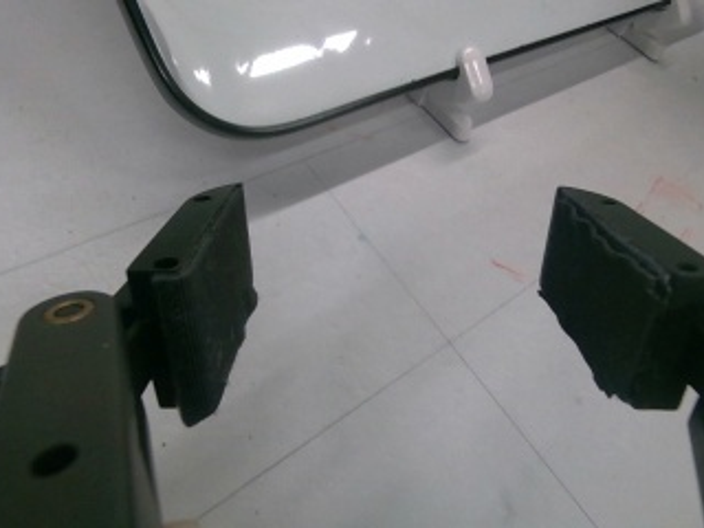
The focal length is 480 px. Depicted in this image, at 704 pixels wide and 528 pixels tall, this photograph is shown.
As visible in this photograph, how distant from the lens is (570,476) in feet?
0.472

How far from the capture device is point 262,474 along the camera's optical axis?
0.130 metres

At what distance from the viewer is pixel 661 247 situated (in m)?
0.081

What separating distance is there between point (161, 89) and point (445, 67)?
106 mm

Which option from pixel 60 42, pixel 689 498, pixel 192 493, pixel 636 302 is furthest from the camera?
pixel 60 42

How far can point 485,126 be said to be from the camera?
8.80 inches

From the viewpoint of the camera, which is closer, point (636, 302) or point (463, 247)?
point (636, 302)

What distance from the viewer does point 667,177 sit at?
0.754 ft

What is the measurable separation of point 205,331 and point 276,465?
66 millimetres

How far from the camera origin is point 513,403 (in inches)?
6.04

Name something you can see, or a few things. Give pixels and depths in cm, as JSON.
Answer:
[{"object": "white clip", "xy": [474, 73], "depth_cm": 18.9}]

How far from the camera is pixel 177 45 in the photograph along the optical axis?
0.457 feet

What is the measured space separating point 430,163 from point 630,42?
0.627 feet

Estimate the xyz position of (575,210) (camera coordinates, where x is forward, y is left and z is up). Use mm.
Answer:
(98, -47, 11)

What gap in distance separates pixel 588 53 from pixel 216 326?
0.284 m

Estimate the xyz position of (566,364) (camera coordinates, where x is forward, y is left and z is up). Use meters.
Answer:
(0.165, -0.076, -0.035)

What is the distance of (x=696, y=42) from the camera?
31.0cm

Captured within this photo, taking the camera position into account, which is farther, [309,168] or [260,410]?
[309,168]
